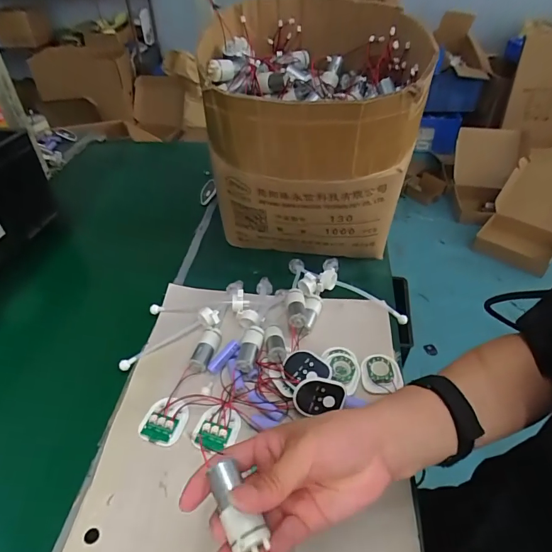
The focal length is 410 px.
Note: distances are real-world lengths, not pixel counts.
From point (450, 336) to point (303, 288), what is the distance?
3.872 feet

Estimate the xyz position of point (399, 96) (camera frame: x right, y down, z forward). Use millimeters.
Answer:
(138, -200, 461)

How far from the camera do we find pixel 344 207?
0.58m

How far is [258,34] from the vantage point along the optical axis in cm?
65.0

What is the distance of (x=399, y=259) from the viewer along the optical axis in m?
1.87

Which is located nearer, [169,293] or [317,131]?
[317,131]

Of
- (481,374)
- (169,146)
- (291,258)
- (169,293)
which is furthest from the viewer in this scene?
(169,146)

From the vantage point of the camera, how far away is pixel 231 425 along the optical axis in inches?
18.28

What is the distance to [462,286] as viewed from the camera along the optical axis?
1.74 meters

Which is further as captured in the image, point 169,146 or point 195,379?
point 169,146

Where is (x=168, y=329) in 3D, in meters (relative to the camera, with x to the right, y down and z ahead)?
(-0.155, 0.078, 0.584)

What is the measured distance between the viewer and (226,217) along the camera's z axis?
2.234ft

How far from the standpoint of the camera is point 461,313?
162.1 cm

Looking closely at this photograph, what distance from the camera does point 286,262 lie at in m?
0.70

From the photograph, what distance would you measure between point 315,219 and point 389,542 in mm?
411

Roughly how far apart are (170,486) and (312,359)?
208mm

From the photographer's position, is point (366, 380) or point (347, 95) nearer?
point (366, 380)

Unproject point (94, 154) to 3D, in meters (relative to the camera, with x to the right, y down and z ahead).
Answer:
(-0.463, -0.308, 1.051)

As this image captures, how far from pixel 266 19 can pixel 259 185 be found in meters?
0.26

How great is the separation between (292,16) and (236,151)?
26.2 cm

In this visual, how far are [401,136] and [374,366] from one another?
0.29 m

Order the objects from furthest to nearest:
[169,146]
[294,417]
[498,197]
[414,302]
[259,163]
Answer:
1. [498,197]
2. [414,302]
3. [169,146]
4. [259,163]
5. [294,417]

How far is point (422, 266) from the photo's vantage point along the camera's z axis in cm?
184.2
